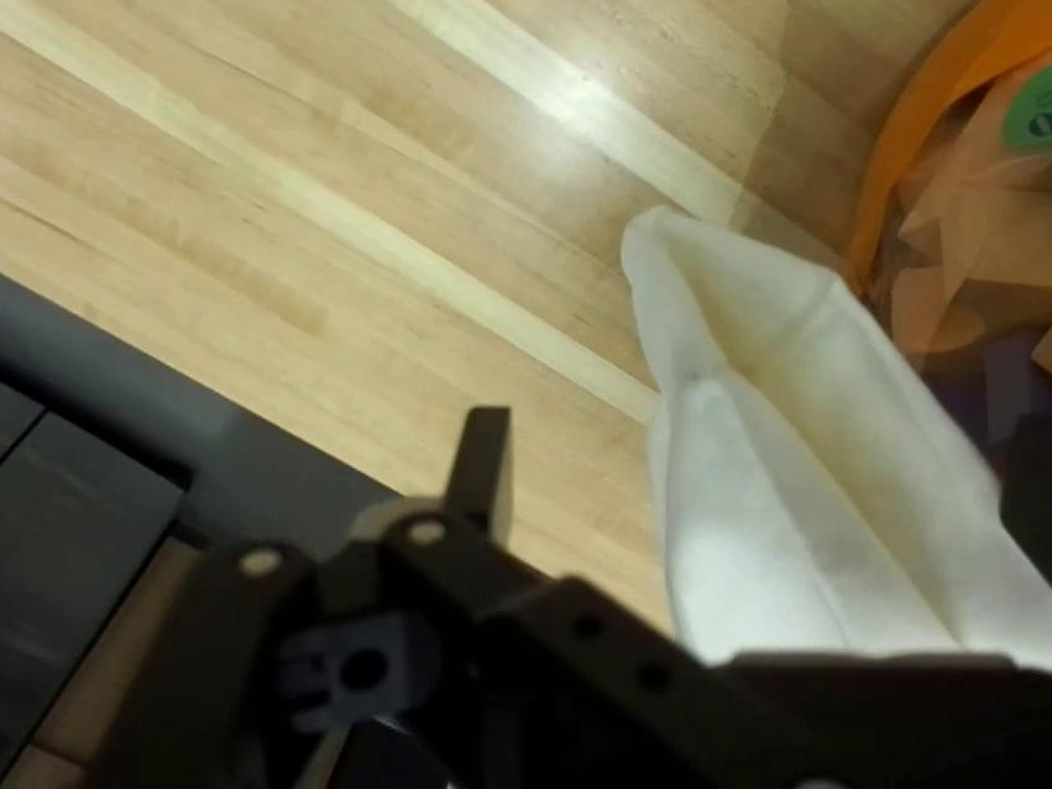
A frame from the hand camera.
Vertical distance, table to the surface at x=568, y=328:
0mm
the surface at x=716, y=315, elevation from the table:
206mm
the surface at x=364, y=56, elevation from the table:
0mm
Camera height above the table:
349mm
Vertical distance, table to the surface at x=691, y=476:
238mm
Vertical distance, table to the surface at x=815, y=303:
213mm
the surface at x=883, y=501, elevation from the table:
241mm
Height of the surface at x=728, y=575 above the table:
251mm
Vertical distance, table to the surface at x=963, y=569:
251mm
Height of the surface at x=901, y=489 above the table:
240mm
